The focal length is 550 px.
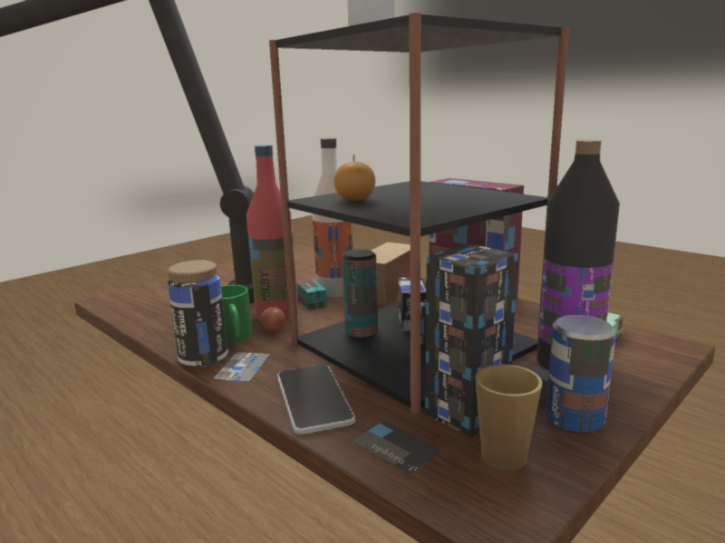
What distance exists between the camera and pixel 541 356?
30.83 inches

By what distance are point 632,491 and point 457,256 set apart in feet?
5.591

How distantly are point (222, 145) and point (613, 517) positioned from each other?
166.8 cm

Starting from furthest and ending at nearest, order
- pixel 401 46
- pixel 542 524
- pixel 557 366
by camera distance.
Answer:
pixel 401 46
pixel 557 366
pixel 542 524

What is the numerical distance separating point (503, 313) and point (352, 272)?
28.1 cm

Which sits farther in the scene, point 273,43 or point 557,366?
point 273,43

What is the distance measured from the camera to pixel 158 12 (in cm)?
92.4

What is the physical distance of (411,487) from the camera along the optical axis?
550mm

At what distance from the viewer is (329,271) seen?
1.067 m

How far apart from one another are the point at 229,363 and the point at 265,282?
0.177m

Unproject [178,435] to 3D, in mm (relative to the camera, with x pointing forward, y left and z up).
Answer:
(2291, 759, -681)

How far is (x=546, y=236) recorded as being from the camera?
742mm

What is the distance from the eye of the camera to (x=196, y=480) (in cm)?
201.8

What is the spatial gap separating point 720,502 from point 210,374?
184.9 centimetres

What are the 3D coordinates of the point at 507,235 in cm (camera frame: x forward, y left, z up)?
(97.3, -25.4, 6.3)

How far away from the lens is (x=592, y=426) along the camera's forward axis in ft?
2.037

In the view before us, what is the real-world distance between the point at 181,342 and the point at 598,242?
58.6 cm

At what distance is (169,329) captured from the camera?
37.51 inches

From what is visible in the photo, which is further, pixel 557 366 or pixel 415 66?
pixel 557 366

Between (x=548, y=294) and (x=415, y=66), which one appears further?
(x=548, y=294)

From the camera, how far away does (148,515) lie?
6.076 feet

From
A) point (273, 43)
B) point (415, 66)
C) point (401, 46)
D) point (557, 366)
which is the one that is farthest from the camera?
point (401, 46)

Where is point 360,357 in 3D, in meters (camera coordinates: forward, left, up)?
(0.806, 0.003, -0.126)
